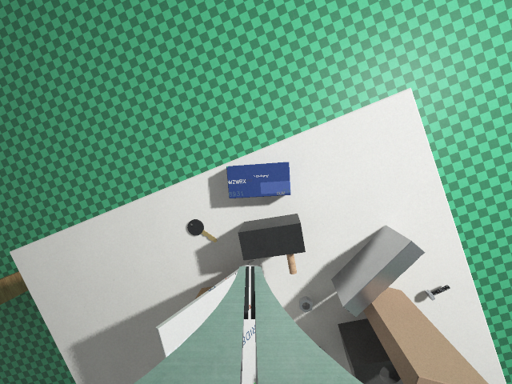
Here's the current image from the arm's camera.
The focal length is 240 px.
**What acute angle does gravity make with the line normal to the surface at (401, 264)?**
0°

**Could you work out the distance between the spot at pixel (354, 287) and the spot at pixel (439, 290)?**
5.8 inches

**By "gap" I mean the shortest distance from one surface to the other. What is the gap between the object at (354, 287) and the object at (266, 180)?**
5.4 inches

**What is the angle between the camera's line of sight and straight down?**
9°

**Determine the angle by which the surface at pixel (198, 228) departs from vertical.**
89°

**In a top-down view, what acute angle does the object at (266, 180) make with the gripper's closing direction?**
5°

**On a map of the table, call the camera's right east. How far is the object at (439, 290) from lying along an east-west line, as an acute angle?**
31°

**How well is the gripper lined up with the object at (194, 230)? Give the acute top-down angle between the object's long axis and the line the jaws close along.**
23°

